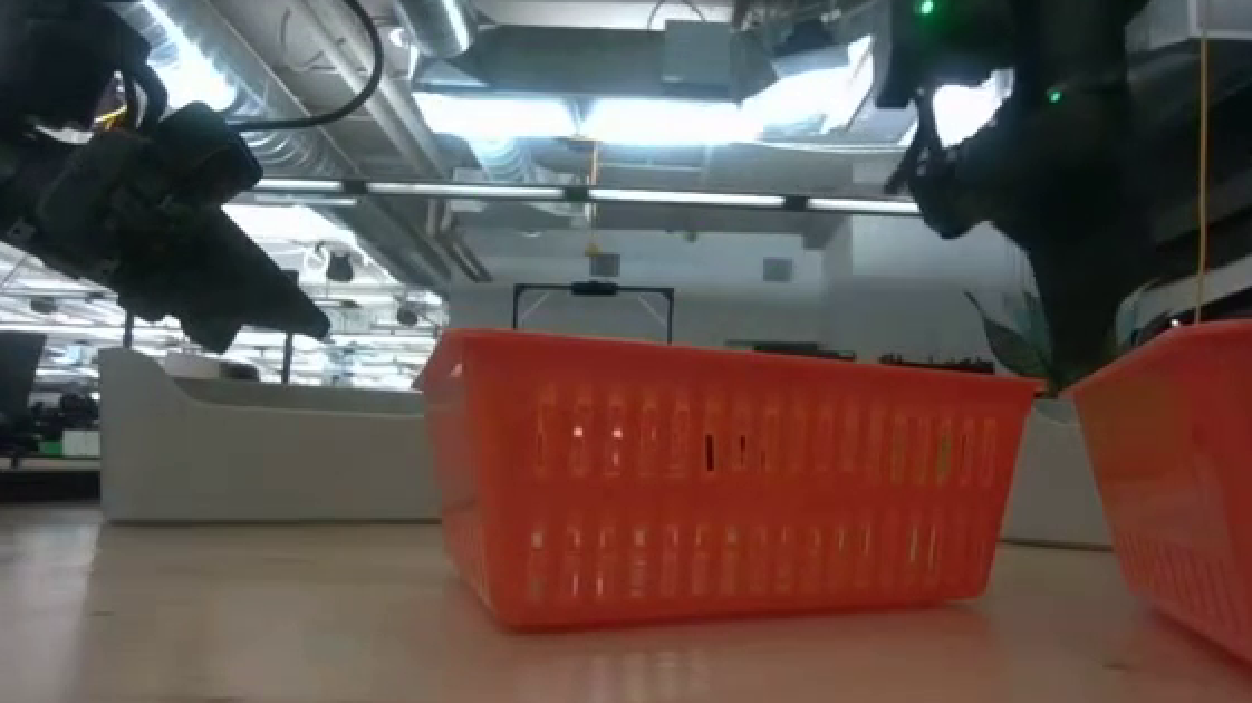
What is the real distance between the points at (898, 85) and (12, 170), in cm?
46.4
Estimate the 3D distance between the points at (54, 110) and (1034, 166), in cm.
49.0
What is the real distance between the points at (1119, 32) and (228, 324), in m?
0.503
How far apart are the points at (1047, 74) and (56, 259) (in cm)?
52.8
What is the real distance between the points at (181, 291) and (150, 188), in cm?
5.6
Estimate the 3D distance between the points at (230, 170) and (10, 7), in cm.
11.5
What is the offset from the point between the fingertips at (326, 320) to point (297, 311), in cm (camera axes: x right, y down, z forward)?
-1.1, -0.4, -1.1
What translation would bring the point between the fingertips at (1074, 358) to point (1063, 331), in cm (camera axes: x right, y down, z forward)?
-1.4, -1.3, -1.5
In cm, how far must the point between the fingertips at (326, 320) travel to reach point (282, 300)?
2.5
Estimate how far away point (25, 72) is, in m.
0.363
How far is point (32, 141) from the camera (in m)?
0.371
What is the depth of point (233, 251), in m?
0.383
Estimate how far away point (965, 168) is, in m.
0.345
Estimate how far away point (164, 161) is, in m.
0.343
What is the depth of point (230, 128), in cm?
39.6
